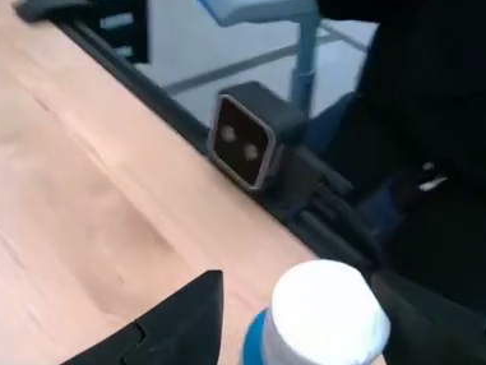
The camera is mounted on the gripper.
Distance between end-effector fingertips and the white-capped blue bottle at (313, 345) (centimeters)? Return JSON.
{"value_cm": 2.6}
